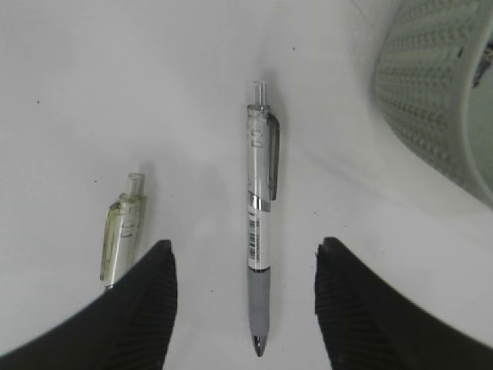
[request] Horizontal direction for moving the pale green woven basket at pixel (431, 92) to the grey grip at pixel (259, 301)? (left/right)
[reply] Left
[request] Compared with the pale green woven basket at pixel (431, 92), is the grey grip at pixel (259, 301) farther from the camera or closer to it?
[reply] Farther
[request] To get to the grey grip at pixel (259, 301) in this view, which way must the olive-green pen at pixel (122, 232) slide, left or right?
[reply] Right
